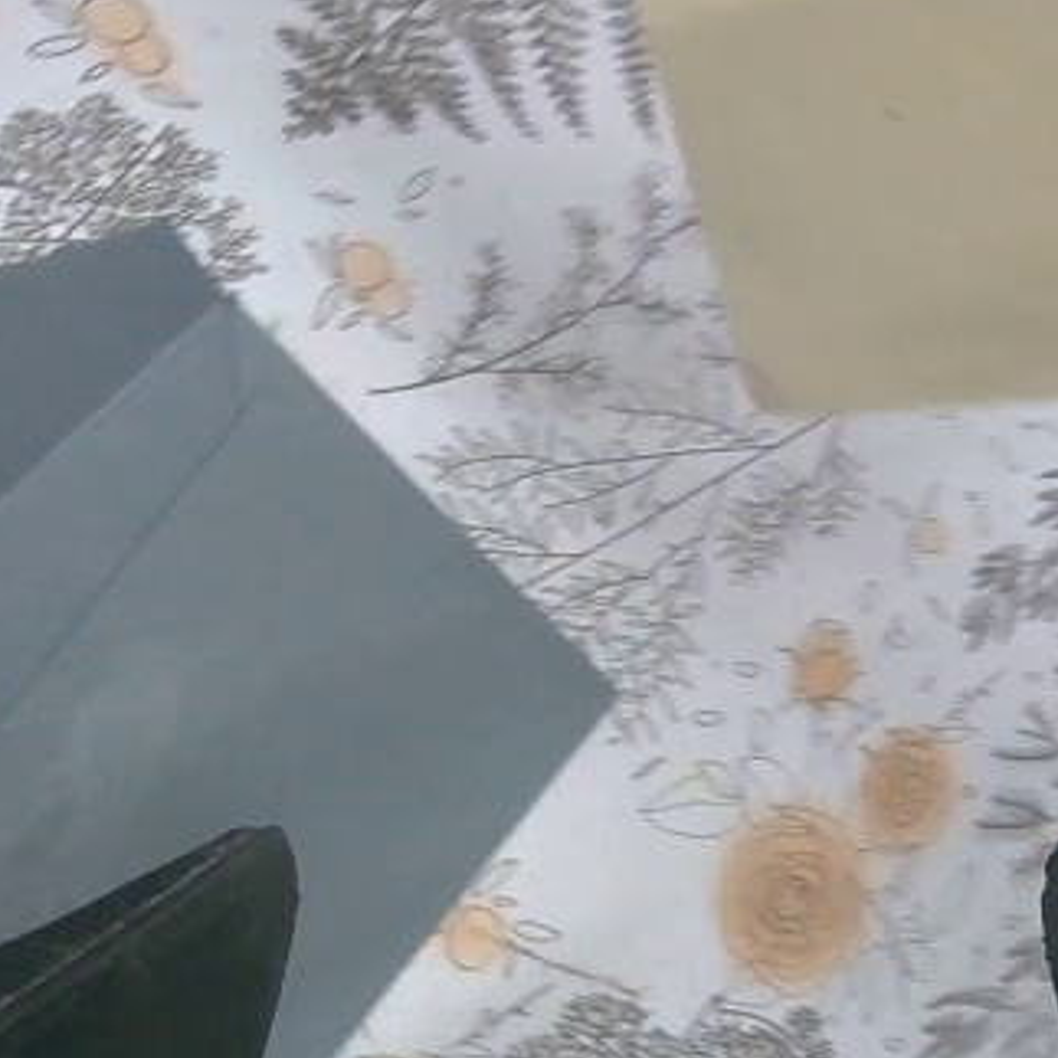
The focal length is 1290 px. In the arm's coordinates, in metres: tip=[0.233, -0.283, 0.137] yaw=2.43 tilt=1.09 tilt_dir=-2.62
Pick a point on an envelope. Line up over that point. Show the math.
Envelope: at (1017, 155)
Spot straight below the gripper: (353, 859)
Offset right in the picture ≈ 0.050 m
Offset up in the picture ≈ 0.098 m
Picture right, in the arm's axes = (cos(yaw), sin(yaw)) = (cos(2.43), sin(2.43)) = (-0.757, 0.653)
Picture up, in the arm's axes = (-sin(yaw), cos(yaw)) = (-0.653, -0.757)
Move = offset right · picture right + offset up · picture up = 0.050 · (-0.757, 0.653) + 0.098 · (-0.653, -0.757) = (-0.102, -0.042) m
Target = tip + move = (0.233, -0.283) + (-0.102, -0.042) = (0.131, -0.325) m
Distance to move = √((-0.102)² + (-0.042)²) = 0.110 m
Already lined up (within 0.02 m)? 0.110 ≥ 0.02, so no
